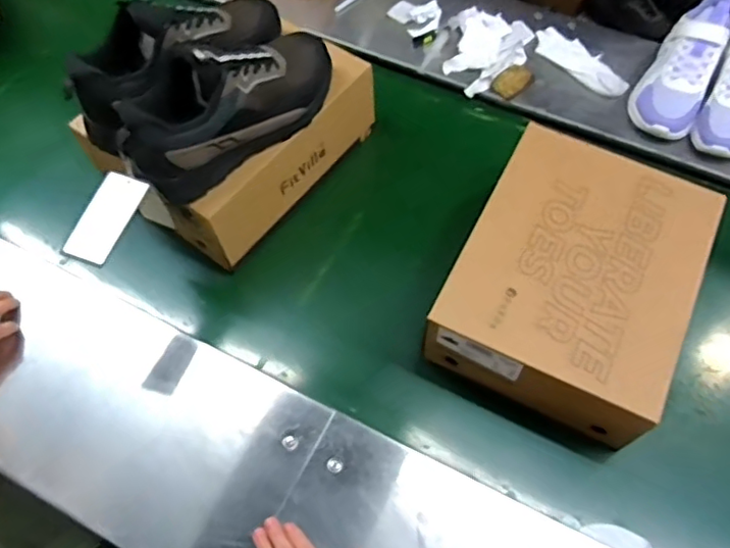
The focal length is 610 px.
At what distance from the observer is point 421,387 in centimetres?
75.8

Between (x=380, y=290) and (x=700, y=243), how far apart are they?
386 millimetres

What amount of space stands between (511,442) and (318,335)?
276mm

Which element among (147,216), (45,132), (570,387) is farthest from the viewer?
(45,132)

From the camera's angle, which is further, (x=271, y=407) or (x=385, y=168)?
(x=385, y=168)

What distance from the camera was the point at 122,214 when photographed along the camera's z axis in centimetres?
66.3

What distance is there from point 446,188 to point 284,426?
0.386 metres

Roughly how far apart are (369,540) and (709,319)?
499 mm

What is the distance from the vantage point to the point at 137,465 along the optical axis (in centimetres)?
70.2

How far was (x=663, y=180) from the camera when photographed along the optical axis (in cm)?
73.6

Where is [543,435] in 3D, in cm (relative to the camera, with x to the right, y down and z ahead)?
(21.5, 19.4, 72.3)

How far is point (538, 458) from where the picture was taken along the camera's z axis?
727mm

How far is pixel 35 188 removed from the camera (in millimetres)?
979

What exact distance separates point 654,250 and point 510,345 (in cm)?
21.3

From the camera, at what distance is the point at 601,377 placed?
62.7 centimetres

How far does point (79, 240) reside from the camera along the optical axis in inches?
25.72

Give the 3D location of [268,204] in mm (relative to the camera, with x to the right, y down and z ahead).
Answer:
(-129, -93, 818)

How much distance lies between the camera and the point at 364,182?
2.947 ft

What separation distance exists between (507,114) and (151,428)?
678 millimetres

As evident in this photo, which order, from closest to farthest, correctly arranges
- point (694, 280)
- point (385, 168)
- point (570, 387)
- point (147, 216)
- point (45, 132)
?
point (570, 387)
point (694, 280)
point (147, 216)
point (385, 168)
point (45, 132)

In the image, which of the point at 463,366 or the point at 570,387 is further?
the point at 463,366

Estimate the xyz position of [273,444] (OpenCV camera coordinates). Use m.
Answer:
(-0.106, 0.198, 0.705)

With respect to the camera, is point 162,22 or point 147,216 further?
point 147,216
